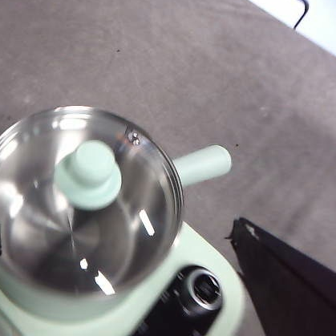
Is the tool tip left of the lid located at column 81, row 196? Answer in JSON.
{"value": false}
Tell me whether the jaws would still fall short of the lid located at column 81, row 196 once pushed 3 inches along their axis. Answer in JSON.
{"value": true}
